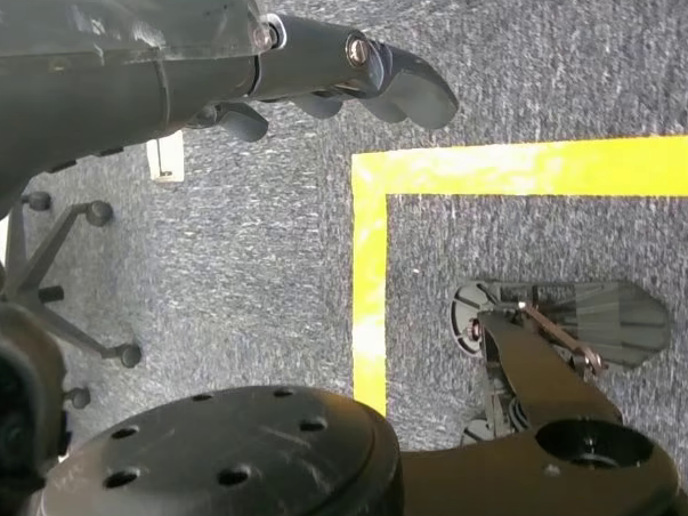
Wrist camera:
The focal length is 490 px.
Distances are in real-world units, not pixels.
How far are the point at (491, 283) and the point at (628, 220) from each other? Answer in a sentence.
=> The actual distance between the point at (491, 283) and the point at (628, 220) is close to 16.0 cm.
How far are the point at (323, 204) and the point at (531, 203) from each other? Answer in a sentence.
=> The actual distance between the point at (323, 204) and the point at (531, 203) is close to 32.3 cm.
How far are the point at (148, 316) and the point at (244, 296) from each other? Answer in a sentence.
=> The actual distance between the point at (148, 316) and the point at (244, 296) is close to 35.0 cm.
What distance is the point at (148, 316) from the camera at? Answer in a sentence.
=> The point at (148, 316) sits 113.2 cm from the camera.
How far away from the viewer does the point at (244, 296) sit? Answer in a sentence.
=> From where the picture was taken, the point at (244, 296) is about 91.7 cm away.
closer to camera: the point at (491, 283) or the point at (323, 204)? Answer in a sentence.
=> Measured from the camera, the closer of the point at (491, 283) and the point at (323, 204) is the point at (491, 283).
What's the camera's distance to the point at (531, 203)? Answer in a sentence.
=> The z-distance from the camera to the point at (531, 203) is 56.1 cm.
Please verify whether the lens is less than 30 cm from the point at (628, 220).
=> No.
